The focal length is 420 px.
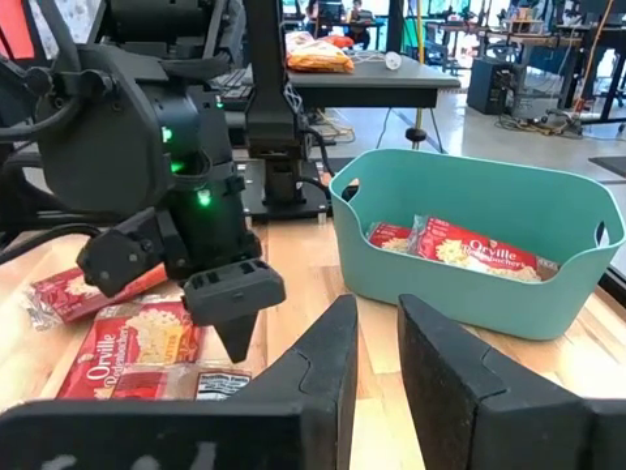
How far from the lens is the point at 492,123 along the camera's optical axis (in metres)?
4.011

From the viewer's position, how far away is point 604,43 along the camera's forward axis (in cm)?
343.2

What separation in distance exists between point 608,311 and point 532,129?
3966 mm

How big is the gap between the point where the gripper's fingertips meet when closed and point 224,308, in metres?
0.147

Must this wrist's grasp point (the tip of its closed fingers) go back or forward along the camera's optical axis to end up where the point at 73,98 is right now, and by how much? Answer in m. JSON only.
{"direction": "forward", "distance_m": 0.091}

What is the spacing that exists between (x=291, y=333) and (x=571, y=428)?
387 millimetres

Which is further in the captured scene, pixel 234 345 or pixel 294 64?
pixel 294 64

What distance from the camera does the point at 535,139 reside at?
3.583 metres

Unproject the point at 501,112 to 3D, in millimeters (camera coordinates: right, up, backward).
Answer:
(1954, 1264, -4251)

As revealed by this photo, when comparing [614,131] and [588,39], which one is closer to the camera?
[588,39]

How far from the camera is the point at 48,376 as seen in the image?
1.212 ft

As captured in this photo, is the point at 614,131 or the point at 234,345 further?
the point at 614,131

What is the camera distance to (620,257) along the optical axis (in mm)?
1963

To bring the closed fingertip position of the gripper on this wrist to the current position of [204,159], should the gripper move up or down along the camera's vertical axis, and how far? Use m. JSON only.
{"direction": "up", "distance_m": 0.064}

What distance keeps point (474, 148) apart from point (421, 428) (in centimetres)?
359.7

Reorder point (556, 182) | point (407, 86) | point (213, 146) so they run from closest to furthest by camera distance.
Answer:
point (213, 146) < point (556, 182) < point (407, 86)

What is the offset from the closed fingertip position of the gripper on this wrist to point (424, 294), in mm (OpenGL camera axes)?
(92, -39, -299)

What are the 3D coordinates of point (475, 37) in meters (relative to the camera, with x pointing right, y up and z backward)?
(1.804, 2.193, -4.568)

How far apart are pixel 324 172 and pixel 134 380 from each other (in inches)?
18.60

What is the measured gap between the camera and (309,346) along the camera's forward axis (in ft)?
0.249

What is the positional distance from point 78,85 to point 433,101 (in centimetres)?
80.6

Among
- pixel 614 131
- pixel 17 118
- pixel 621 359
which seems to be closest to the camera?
pixel 621 359

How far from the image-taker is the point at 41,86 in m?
0.203

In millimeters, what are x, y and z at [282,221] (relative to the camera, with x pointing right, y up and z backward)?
(-43, 20, -613)

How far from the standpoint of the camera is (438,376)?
6.9 cm

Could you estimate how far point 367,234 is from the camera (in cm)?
51.6

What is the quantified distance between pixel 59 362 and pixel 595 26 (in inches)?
170.67
